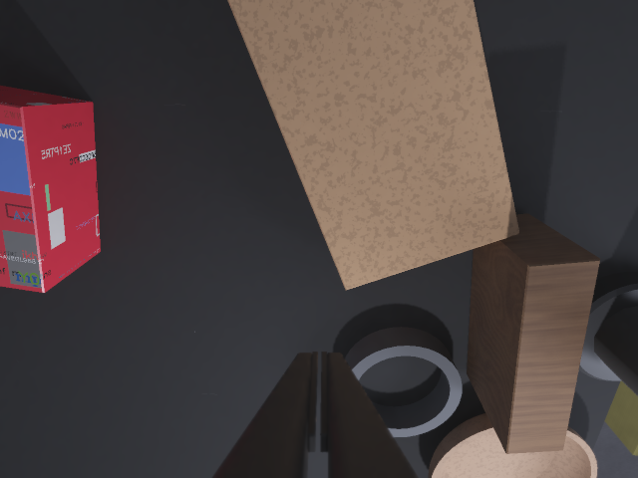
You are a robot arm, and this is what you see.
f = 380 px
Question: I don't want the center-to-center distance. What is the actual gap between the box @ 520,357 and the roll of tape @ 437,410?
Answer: 1.2 centimetres

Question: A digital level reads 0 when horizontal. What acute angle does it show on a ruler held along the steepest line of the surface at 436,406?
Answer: 90 degrees

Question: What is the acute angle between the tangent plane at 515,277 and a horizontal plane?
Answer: 90 degrees

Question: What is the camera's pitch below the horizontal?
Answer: 68 degrees

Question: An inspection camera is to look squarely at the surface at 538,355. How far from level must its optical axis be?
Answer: 90 degrees

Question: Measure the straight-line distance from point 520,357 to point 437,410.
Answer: 11.9 centimetres

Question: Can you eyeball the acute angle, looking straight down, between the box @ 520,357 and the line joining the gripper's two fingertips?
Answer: 85 degrees

